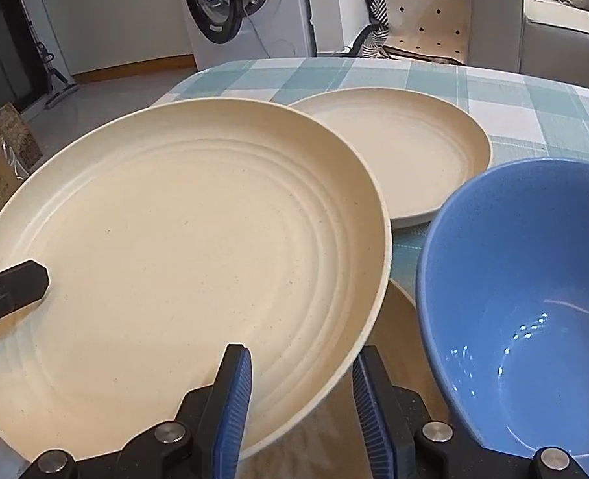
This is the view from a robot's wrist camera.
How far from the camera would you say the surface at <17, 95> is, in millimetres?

1989 mm.

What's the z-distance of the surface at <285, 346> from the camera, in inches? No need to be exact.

6 in.

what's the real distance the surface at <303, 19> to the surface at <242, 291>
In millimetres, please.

1649 mm.

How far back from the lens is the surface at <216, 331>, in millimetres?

151 mm.

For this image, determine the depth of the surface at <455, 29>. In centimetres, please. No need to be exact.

173 cm.

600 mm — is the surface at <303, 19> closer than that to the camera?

Nope.

